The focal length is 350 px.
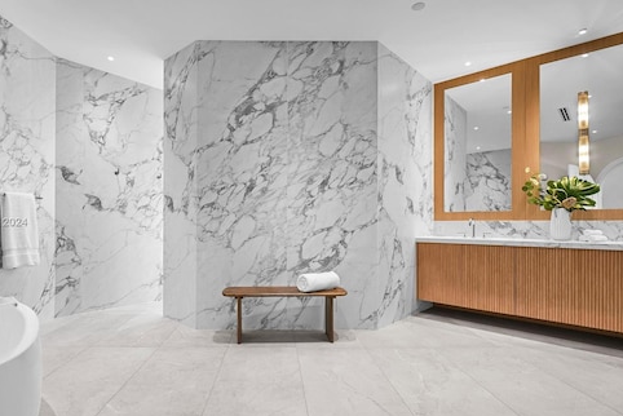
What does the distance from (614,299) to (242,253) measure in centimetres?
288

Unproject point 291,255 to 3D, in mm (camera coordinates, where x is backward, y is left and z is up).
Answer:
(-3147, 198, -432)

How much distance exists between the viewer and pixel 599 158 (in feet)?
11.0

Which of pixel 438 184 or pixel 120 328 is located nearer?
pixel 120 328

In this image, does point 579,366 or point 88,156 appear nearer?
point 579,366

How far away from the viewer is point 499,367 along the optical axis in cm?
244

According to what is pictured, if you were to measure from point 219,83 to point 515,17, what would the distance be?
246 centimetres

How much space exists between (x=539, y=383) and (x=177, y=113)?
3451 mm

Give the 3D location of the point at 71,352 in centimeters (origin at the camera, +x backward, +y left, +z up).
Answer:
(-240, 180, -108)

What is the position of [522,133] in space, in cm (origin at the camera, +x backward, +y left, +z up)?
(-369, -203, 71)

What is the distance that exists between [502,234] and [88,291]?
4333mm

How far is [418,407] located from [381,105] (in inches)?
98.0

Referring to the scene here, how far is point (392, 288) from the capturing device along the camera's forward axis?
134 inches

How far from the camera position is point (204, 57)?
313 centimetres

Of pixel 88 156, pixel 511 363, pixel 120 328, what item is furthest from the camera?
pixel 88 156

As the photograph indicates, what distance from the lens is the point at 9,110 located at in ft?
9.24

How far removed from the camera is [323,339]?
291 cm

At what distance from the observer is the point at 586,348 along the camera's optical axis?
9.50 ft

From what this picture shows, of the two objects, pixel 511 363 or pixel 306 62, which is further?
pixel 306 62

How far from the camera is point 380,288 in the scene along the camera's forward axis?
10.7ft

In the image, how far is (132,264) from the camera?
3826mm

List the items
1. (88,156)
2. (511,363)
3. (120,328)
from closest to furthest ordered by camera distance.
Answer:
(511,363) < (120,328) < (88,156)

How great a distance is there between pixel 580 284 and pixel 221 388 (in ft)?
9.31
